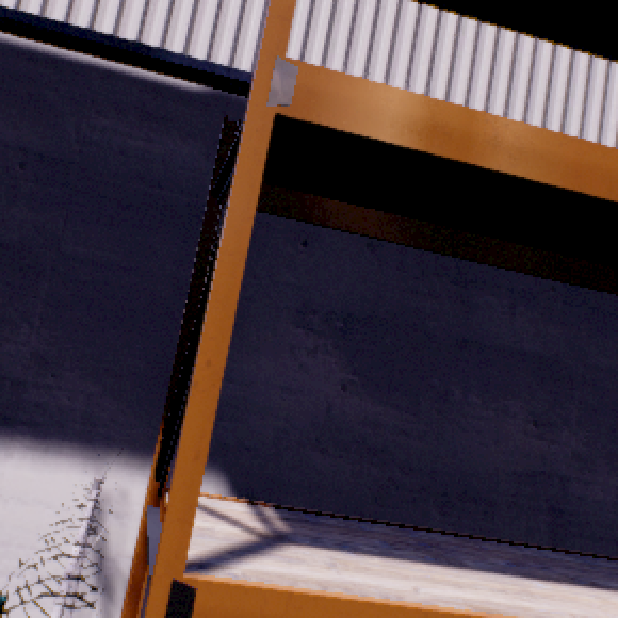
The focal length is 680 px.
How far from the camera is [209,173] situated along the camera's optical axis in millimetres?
4769

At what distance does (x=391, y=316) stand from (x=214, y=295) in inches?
96.2

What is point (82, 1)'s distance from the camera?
4.62 m

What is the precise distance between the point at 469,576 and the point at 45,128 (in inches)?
151

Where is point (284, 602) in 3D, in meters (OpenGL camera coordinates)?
(-0.11, -1.18, -2.80)

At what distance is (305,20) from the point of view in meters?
5.01

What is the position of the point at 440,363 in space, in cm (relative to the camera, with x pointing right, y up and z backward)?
(96, -39, -511)

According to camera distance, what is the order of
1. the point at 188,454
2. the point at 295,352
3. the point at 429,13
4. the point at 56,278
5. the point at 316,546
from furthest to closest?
the point at 429,13 > the point at 295,352 > the point at 56,278 > the point at 316,546 > the point at 188,454

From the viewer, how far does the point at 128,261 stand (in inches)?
181

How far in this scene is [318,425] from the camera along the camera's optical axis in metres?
4.85

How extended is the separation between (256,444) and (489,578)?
171 cm

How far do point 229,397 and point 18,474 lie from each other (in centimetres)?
144

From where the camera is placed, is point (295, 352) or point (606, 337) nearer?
point (295, 352)

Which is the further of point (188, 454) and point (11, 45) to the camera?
point (11, 45)

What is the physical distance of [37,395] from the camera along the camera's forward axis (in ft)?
14.4

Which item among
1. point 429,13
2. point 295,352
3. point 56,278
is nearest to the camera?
point 56,278

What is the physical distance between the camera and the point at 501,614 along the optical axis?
3088mm

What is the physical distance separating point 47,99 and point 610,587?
4.74m

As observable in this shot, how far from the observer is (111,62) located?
465cm

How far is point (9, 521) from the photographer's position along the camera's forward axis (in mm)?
4320

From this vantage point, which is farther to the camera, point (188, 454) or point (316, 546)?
point (316, 546)

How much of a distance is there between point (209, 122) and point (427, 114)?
84.8 inches

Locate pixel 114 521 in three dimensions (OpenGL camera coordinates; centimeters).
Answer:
(-129, -138, -448)
